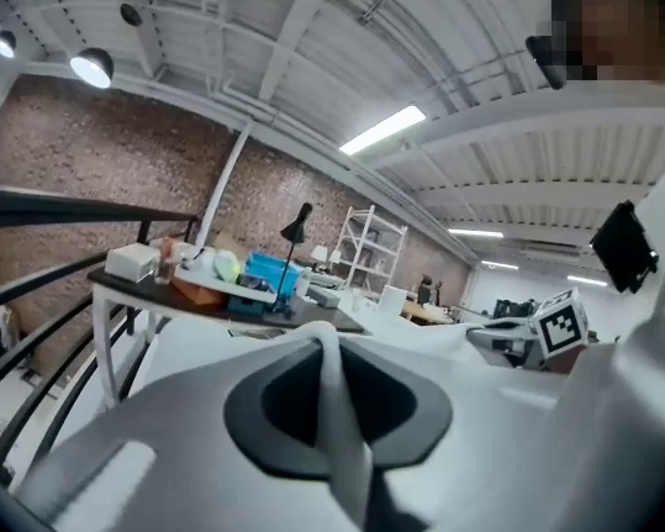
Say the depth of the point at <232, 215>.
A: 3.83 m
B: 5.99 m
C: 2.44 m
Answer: C
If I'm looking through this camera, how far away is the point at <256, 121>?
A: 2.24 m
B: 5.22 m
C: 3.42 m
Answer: A
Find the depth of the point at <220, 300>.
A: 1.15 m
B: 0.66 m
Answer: B
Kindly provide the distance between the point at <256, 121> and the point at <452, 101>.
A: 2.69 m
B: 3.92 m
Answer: A
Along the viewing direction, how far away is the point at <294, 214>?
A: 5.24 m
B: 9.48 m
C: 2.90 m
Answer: C
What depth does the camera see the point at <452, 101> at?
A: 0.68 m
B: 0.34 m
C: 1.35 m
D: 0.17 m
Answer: C
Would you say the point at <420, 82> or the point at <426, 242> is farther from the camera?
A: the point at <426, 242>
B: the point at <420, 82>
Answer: A
